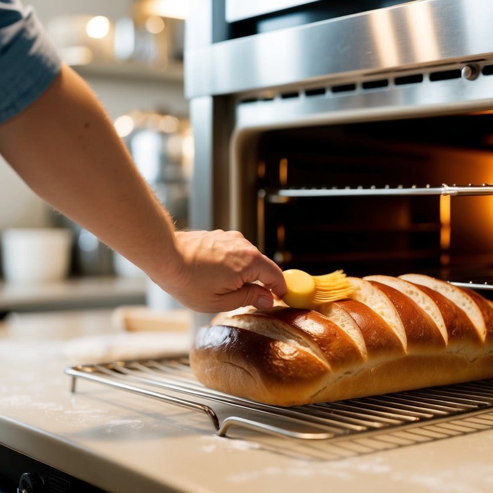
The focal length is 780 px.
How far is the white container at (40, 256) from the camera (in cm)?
317.2
